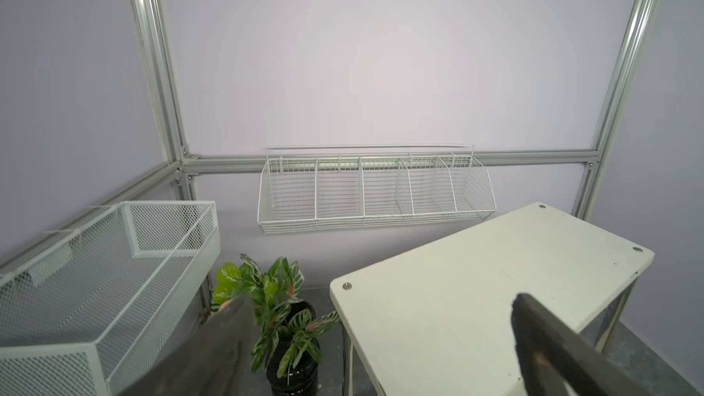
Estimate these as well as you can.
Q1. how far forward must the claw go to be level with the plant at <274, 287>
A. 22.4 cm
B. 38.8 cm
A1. A.

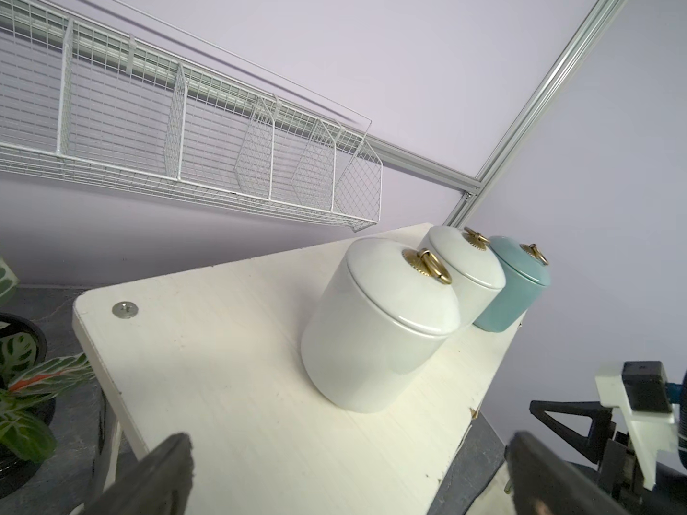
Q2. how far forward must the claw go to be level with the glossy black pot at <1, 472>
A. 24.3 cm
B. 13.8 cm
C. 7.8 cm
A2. B.

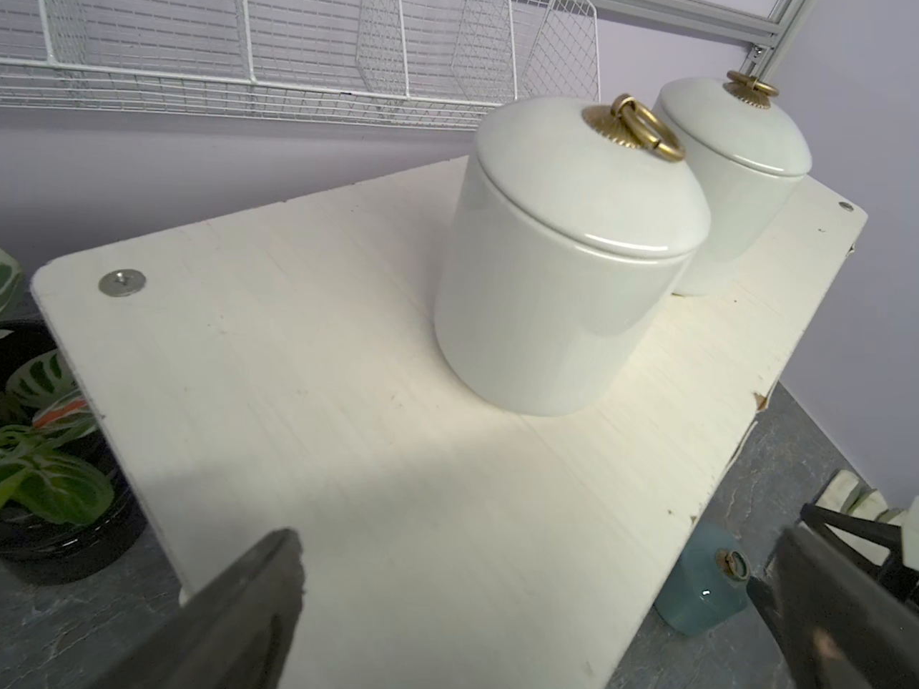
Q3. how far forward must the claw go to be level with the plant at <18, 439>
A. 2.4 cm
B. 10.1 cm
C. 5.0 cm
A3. B.

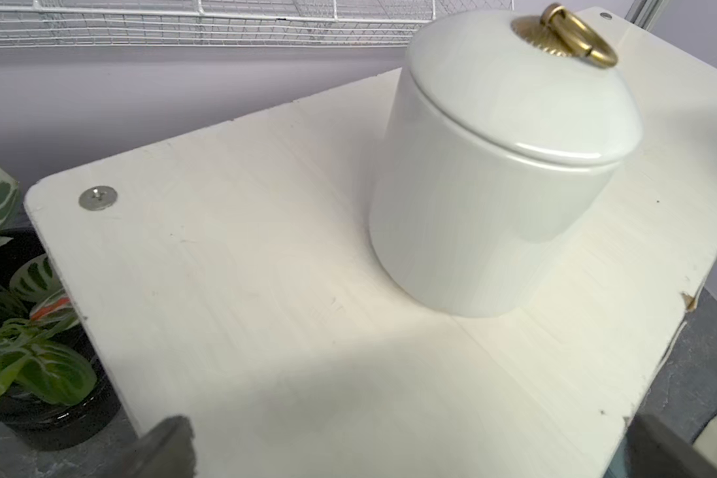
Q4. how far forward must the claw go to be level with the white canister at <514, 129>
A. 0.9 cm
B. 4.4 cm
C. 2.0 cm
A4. B.

